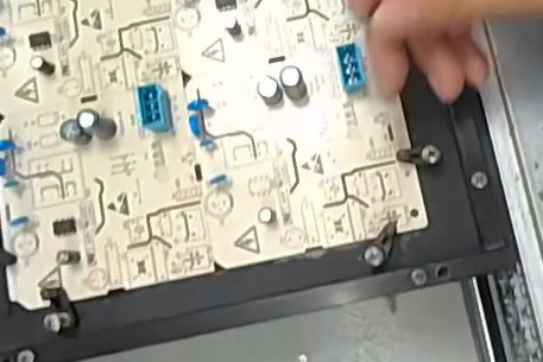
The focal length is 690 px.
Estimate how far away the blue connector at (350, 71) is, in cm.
31.9
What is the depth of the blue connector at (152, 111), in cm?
31.6
